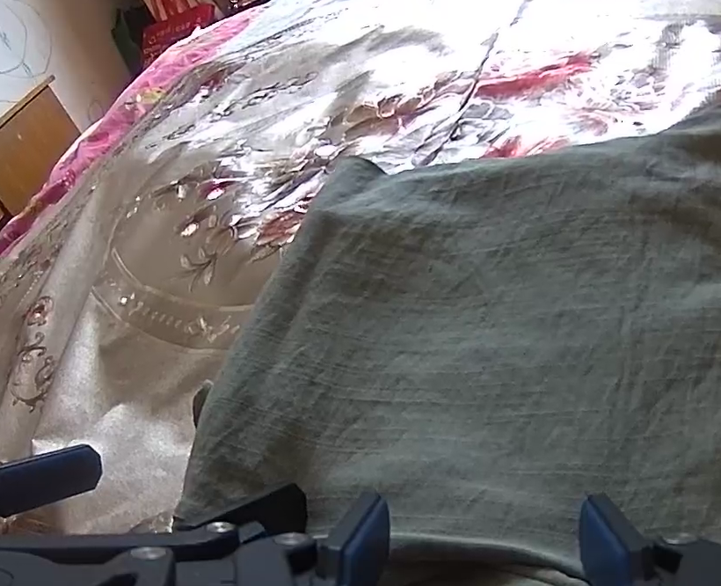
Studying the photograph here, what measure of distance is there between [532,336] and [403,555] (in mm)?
87

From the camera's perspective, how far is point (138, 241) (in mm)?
543

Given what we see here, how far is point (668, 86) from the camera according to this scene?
377mm

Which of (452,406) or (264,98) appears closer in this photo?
(452,406)

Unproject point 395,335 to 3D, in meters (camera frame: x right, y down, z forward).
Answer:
(0.013, 0.015, 0.237)

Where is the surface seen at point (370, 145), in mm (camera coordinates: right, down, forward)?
(6, -114, 499)

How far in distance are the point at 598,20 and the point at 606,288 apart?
0.40 meters

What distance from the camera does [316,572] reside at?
96 mm

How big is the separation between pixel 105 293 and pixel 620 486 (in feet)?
1.44

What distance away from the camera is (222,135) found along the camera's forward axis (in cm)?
67.5

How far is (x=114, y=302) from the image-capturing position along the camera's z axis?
485 mm

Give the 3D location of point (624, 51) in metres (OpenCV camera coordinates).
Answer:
(0.190, -0.187, 0.442)

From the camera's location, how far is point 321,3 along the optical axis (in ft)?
3.75

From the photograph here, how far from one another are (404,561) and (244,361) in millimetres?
107

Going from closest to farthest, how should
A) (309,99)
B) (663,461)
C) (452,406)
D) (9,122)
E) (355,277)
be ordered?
(663,461) → (452,406) → (355,277) → (309,99) → (9,122)

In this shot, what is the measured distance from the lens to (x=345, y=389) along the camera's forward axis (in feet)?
0.75

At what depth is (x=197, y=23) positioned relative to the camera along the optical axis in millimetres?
2281

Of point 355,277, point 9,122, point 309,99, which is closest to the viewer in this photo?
point 355,277

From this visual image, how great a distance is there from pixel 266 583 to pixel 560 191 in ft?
0.69

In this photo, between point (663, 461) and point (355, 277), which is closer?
point (663, 461)

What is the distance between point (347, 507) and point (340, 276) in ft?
0.33

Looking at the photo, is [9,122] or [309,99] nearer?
[309,99]

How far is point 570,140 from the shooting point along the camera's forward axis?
14.48 inches
